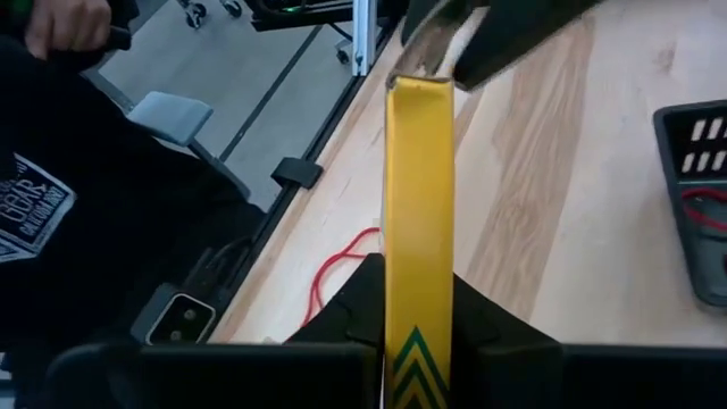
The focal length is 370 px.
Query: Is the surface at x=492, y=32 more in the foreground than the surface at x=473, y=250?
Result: Yes
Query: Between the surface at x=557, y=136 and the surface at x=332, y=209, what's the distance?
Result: 19.5 cm
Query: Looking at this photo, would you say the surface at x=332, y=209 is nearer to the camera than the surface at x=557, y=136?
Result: No
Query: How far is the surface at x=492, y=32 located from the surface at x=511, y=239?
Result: 21.2 cm
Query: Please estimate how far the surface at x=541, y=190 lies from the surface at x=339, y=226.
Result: 16.4 cm
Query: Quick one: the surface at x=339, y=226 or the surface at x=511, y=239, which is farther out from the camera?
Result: The surface at x=339, y=226
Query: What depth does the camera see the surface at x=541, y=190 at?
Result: 26.6 cm
